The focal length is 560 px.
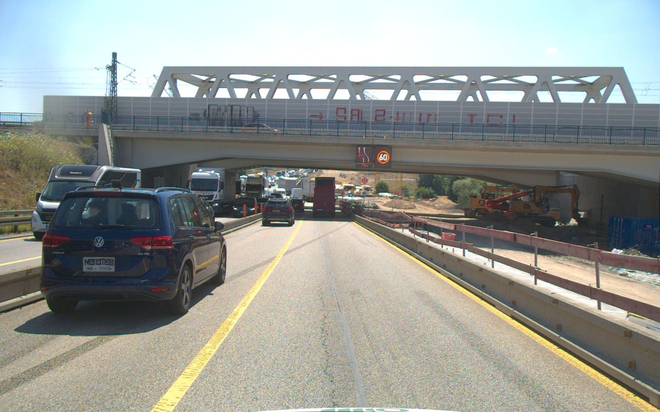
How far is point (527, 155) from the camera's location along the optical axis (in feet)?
145

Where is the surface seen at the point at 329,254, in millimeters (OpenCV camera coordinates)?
(-185, 1440, 16215)

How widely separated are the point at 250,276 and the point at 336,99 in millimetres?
48870

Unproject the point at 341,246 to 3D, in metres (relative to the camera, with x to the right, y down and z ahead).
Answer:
(0.19, 1.44, 19.04)

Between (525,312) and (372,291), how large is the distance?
9.47ft

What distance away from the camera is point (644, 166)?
4248 centimetres

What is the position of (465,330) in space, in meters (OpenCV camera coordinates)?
(1.59, 1.49, 6.79)

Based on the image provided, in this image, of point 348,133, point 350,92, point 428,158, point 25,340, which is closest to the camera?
point 25,340

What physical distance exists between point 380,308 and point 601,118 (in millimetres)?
52922

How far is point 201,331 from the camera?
652cm

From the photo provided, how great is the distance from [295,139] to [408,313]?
39.3 metres

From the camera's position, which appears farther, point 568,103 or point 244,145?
point 568,103

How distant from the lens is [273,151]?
159ft

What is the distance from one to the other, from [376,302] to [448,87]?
61.8 metres

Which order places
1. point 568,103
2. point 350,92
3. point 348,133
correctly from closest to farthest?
point 348,133, point 568,103, point 350,92

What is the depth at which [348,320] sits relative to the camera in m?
7.30

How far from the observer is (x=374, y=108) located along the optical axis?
191ft

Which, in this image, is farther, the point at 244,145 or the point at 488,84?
the point at 488,84

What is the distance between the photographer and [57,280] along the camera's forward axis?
5.98 m

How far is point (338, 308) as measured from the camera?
26.4 ft

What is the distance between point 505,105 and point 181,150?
31770mm

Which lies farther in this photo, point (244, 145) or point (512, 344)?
point (244, 145)

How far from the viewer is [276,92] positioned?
6234 centimetres
